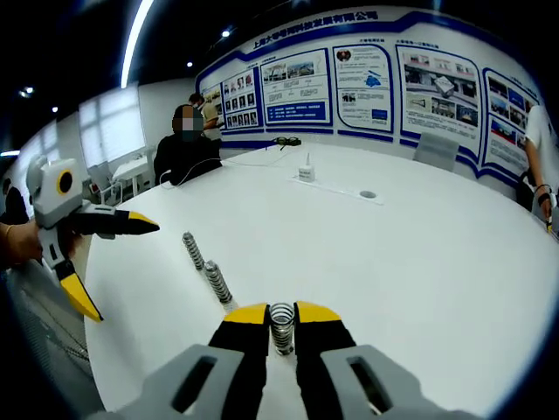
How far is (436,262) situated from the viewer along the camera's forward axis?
0.195 meters

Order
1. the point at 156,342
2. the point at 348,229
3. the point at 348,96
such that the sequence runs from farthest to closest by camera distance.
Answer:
1. the point at 348,96
2. the point at 348,229
3. the point at 156,342

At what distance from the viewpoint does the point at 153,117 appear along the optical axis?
10.148 feet

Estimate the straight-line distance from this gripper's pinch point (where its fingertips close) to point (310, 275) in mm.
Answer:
95

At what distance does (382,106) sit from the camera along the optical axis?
1.504m

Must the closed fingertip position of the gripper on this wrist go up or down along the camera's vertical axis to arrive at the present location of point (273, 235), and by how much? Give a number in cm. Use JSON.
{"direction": "up", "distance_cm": 3.1}

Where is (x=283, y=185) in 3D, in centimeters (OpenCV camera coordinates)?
(0.2, -7.9, 47.3)

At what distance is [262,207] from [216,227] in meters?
0.103

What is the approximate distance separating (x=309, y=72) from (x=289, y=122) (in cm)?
83.3

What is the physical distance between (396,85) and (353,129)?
2.613 feet

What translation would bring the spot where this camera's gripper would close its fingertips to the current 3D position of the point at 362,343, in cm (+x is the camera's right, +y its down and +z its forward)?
(7.0, 5.7, 0.5)

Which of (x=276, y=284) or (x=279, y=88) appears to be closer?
(x=276, y=284)

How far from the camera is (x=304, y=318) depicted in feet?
0.272

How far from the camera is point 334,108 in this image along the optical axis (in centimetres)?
189.6

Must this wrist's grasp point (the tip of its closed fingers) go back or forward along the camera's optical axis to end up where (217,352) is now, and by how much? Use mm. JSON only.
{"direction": "back", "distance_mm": 73}

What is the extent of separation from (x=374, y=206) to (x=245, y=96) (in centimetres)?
323.1

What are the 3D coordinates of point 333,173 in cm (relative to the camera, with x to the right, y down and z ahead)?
(15.3, -12.9, 53.3)

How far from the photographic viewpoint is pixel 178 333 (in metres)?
0.144

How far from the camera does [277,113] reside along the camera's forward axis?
2.481 meters

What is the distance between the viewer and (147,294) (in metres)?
0.185

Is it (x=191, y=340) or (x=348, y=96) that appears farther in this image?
(x=348, y=96)

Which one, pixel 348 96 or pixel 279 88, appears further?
pixel 279 88

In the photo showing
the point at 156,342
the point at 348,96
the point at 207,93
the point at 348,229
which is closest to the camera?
the point at 156,342

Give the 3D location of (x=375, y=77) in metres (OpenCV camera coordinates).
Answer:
(0.992, -1.489, 1.362)

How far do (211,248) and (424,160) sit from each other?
170.0cm

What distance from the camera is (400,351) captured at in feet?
0.363

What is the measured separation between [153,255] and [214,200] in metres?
0.208
